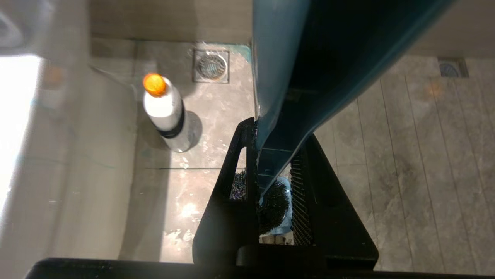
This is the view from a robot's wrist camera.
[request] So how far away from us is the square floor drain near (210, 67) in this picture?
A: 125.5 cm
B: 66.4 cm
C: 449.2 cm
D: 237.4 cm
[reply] B
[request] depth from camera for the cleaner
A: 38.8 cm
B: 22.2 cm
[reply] A
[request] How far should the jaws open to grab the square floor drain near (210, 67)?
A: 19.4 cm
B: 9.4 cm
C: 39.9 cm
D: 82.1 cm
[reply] B
